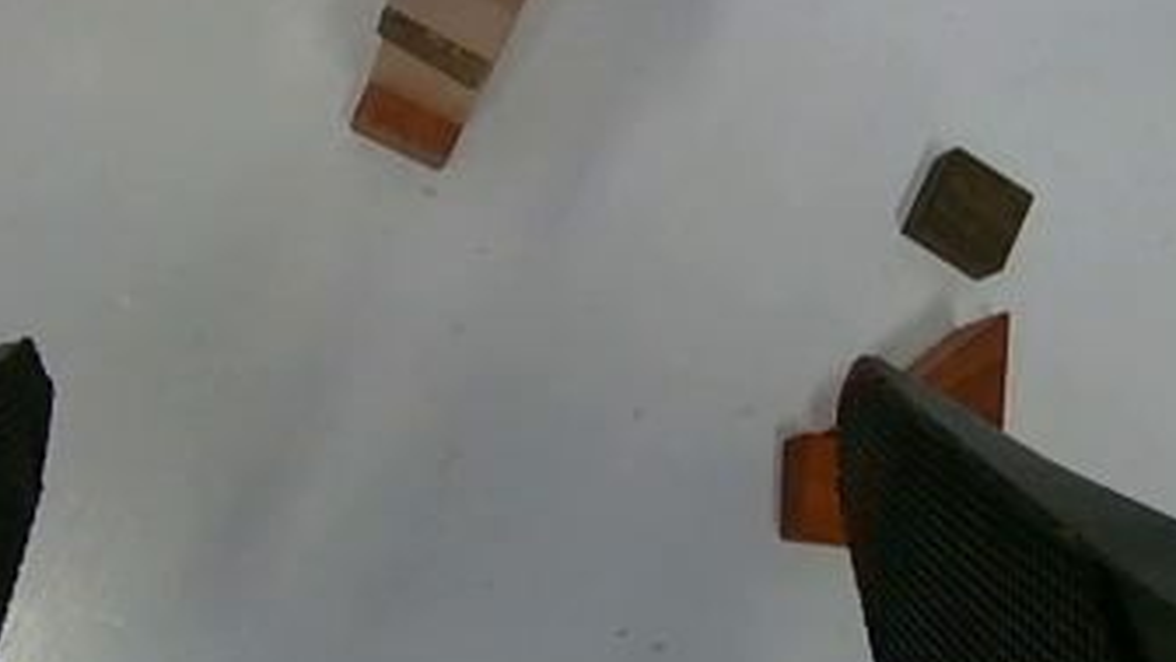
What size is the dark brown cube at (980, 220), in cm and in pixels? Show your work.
Physical size ≈ 3.4 cm
Edge pixels: (920, 190), (1017, 239)
Size in the image = √((1017 - 920)² + (239 - 190)²) = 109 px
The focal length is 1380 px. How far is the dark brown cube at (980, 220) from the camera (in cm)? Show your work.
Depth = focal length × physical size / size in the image = 1380 × 3.4 / 109 = 43.0 cm
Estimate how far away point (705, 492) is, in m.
0.39
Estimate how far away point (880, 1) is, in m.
0.45
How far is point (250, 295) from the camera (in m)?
0.38
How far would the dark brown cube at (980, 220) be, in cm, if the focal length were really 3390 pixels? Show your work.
Depth = focal length × physical size / size in the image = 3390 × 3.4 / 109 = 105.7 cm
